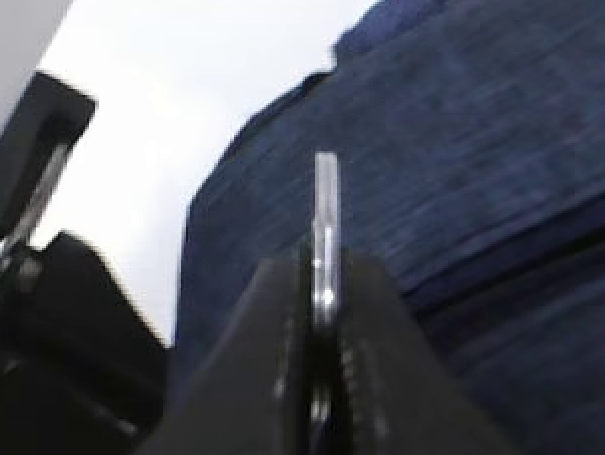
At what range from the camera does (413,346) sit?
9.4 cm

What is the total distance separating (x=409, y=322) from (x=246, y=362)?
1.7 centimetres

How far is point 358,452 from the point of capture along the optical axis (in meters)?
0.079

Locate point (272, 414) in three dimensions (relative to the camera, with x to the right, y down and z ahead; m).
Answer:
(-0.002, 0.015, 0.084)

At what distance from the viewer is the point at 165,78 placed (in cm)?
50.4

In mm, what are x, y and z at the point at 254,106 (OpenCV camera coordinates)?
(-23, -59, 474)

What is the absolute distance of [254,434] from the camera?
0.081 m

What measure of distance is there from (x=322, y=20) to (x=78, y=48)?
0.143 m

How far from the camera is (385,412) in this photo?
84 millimetres

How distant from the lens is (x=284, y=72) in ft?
1.582

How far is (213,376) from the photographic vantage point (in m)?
0.090

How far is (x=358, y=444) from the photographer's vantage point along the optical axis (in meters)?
0.080

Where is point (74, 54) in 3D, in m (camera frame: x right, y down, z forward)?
(-0.127, -0.096, 0.536)

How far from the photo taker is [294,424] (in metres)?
0.085
